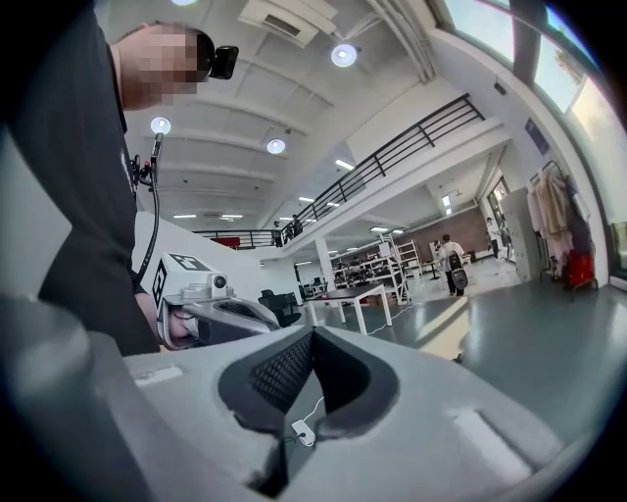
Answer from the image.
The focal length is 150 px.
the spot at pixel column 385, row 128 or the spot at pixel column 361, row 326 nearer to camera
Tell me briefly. I'd say the spot at pixel column 361, row 326.
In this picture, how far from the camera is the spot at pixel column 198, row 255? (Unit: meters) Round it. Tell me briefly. The depth is 3.1 metres.
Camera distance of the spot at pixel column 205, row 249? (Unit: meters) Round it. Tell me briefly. The camera is 3.3 metres from the spot at pixel column 205, row 249.
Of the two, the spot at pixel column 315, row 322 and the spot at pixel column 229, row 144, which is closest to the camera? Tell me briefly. The spot at pixel column 315, row 322 is nearer.
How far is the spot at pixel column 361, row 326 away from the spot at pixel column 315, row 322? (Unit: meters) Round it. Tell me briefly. Approximately 1.1 metres.
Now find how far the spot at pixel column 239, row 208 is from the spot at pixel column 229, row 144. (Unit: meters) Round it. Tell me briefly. ~3.9 metres
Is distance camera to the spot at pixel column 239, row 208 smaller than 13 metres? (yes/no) Yes
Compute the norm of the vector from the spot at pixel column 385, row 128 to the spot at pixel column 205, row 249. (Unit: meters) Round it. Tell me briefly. Roughly 5.5 metres.
